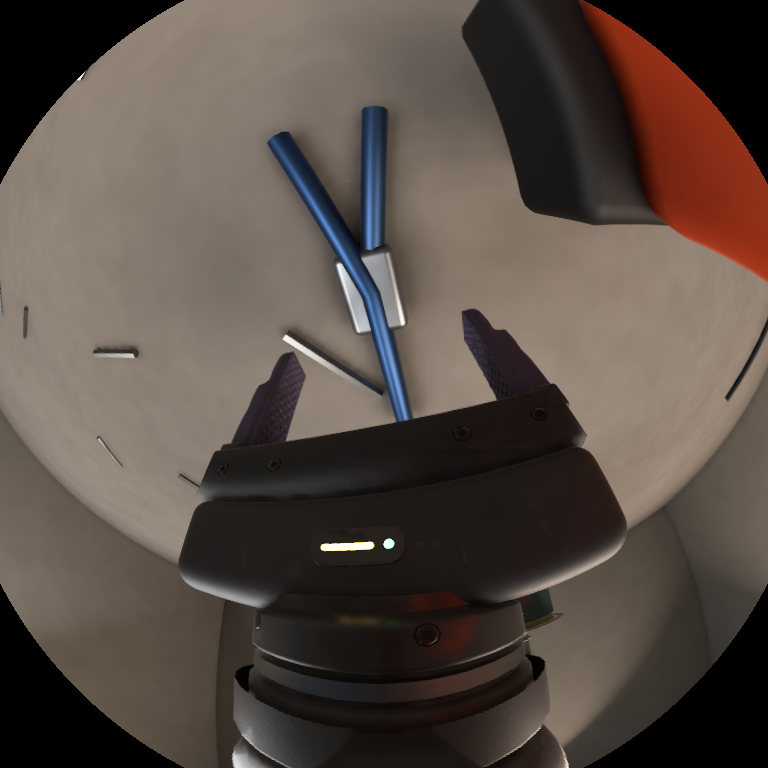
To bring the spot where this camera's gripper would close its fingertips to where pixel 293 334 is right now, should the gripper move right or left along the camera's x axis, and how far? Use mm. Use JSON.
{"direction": "left", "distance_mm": 66}

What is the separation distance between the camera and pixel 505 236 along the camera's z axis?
0.150m

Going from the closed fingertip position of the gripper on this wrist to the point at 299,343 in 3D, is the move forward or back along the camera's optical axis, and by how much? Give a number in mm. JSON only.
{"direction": "forward", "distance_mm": 39}

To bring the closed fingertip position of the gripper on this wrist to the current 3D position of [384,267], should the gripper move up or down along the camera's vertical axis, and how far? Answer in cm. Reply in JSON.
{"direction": "up", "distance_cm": 4.8}

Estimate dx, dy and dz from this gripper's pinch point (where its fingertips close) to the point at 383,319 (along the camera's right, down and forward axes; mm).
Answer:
(3, -19, 17)

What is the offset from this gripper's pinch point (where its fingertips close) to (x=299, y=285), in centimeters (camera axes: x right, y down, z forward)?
(-5.7, -4.7, 1.9)

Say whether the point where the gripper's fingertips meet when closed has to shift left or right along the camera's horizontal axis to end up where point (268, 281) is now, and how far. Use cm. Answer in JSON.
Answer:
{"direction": "left", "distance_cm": 8.0}

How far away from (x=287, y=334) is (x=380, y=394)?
0.303 ft

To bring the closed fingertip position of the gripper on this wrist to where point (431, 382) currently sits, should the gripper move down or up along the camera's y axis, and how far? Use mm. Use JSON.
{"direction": "down", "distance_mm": 22}

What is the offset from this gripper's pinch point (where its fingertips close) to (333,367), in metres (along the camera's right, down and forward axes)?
(-0.037, 0.010, 0.054)

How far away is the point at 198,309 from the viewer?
6.80 inches

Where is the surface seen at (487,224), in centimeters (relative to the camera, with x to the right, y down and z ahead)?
(7.1, -10.9, 14.6)

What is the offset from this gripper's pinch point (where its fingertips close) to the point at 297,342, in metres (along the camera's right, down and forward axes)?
(-0.062, -0.008, 0.038)

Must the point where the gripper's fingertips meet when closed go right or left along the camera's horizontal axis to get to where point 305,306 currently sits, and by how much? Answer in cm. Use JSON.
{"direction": "left", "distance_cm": 5.5}

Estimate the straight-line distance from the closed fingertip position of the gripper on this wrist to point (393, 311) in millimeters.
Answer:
30

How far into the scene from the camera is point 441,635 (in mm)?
24

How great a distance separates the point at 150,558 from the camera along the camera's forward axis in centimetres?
124.8

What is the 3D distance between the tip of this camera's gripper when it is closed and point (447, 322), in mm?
71
